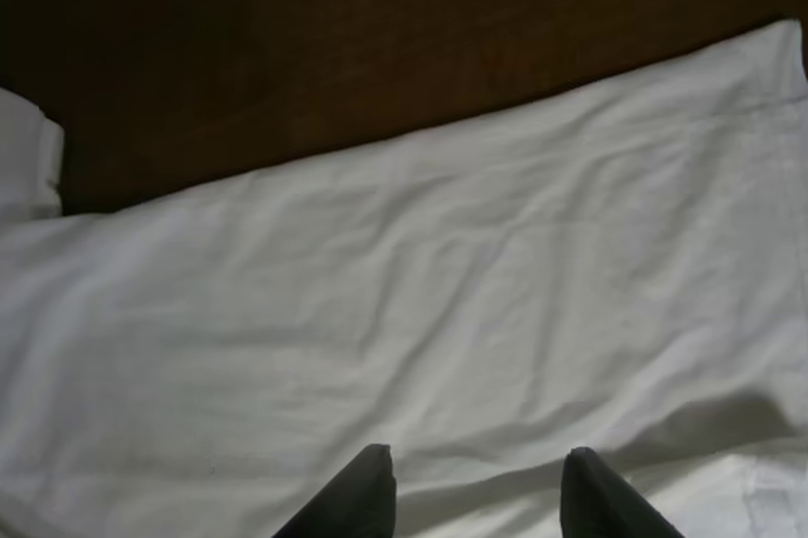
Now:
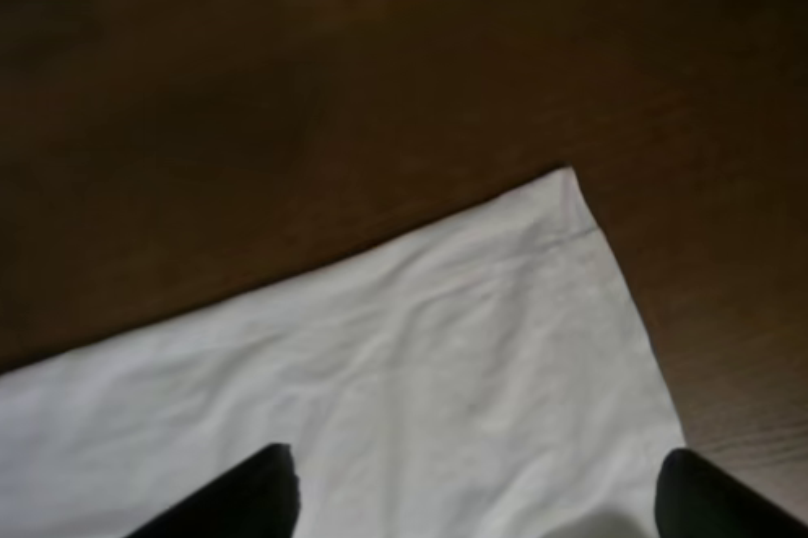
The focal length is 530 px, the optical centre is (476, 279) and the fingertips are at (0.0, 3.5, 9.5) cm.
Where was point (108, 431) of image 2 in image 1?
[278, 254]
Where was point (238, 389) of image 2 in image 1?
[405, 227]
